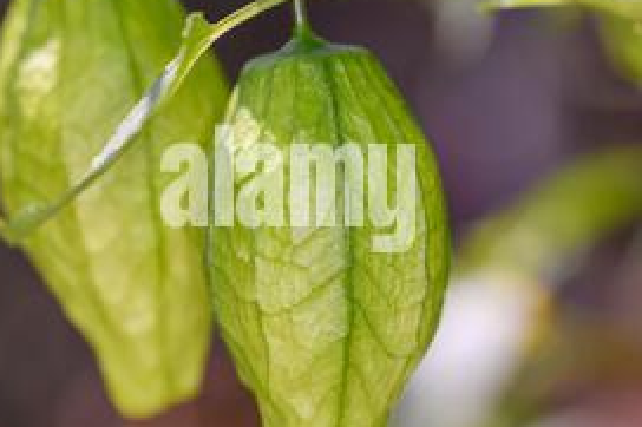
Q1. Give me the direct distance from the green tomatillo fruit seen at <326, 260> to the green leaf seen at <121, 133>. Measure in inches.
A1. 1.1

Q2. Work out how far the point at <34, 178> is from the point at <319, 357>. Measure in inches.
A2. 2.2

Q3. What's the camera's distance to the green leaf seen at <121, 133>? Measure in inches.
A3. 13.3

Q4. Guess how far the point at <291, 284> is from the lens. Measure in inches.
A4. 13.8

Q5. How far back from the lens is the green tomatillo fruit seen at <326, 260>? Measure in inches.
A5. 13.8

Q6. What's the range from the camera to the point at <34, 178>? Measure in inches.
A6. 15.4

